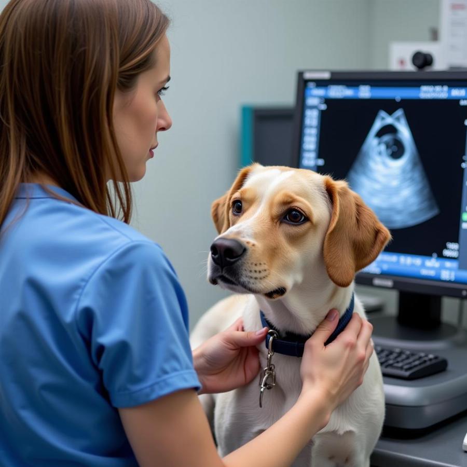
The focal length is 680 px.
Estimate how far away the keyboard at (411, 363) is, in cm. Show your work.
Opposite edges: (377, 355), (447, 365)
Actual size ≈ 12.5 cm
Apparent size = √((447 - 377)² + (365 - 355)²) = 71 px
Distance = focal length · actual size / apparent size = 680 · 12.5 / 71 = 119.7 cm
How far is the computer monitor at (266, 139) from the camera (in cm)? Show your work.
Opposite edges: (266, 106), (266, 164)
Actual size ≈ 17.6 cm
Apparent size = 164 - 106 = 58 px
Distance = focal length · actual size / apparent size = 680 · 17.6 / 58 = 206.3 cm
